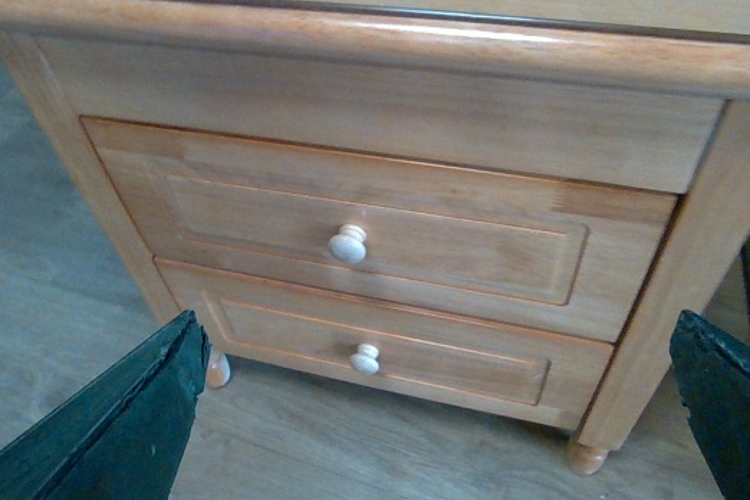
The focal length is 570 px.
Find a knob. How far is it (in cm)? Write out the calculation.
Pixel: (348, 247)
Opposite edges: (338, 258), (363, 230)
Span in pixels = sqrt((363 - 338)**2 + (258 - 230)**2) = 38 px
Real span ~ 2.4 cm
Depth = focal length * real span / span in pixels = 570 * 2.4 / 38 = 36.0 cm
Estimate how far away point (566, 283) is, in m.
0.36
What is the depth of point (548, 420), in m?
0.50
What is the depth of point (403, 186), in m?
0.34
